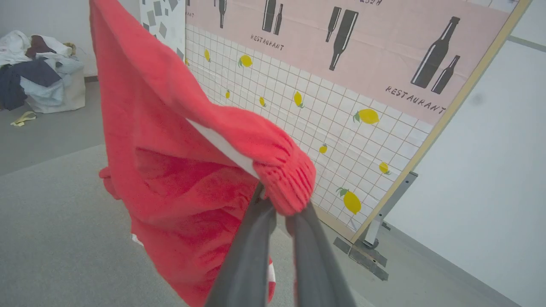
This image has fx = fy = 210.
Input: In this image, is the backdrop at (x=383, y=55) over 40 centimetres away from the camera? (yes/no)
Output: yes
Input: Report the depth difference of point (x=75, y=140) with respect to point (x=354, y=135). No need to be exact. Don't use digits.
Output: thirty-four centimetres
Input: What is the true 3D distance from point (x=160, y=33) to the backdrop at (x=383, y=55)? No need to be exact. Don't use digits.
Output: one hundred thirty-three centimetres
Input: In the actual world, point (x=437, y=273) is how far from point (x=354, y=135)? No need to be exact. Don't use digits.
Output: seventy-four centimetres
